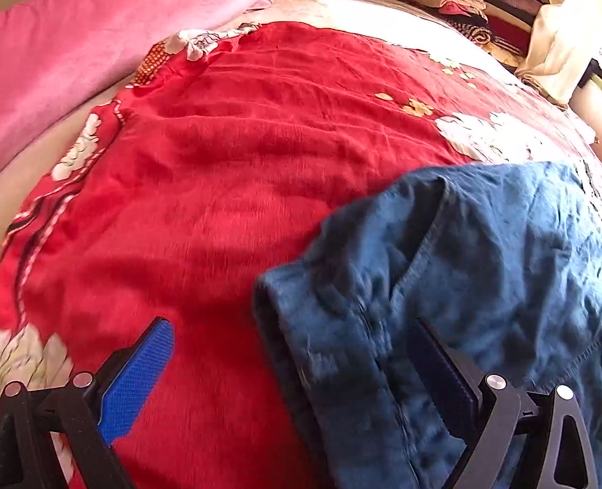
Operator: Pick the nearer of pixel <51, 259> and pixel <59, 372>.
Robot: pixel <59, 372>
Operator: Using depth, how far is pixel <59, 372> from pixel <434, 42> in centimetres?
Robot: 87.8
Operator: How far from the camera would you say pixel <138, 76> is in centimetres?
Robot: 26.3
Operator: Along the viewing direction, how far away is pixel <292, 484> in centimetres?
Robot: 9.1
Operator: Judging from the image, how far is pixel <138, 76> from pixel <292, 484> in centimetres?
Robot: 40.1
